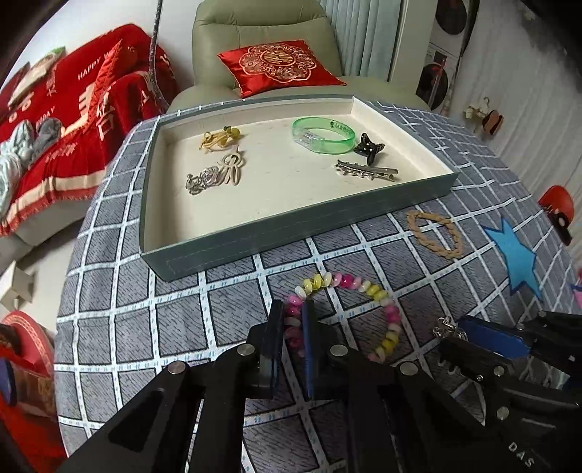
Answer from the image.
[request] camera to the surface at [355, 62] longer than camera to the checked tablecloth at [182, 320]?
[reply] yes
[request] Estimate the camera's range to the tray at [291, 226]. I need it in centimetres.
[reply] around 14 cm
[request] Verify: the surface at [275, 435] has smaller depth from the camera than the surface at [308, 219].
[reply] yes
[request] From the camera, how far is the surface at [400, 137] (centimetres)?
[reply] around 24 cm
